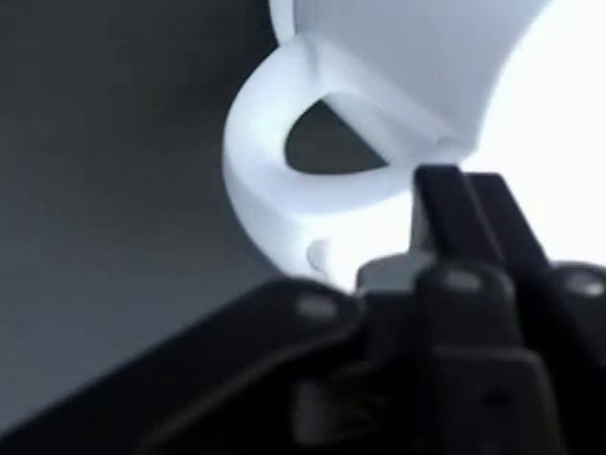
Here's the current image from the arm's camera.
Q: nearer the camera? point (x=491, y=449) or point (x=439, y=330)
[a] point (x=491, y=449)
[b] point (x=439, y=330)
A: a
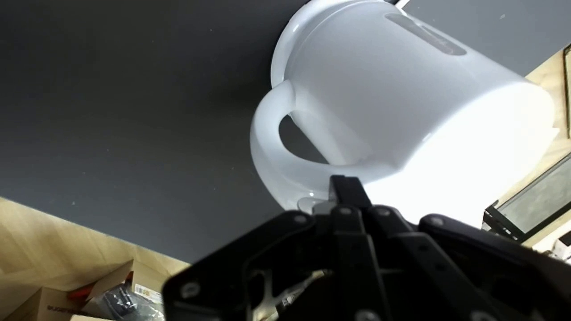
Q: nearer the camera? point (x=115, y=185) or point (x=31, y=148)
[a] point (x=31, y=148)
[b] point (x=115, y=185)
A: a
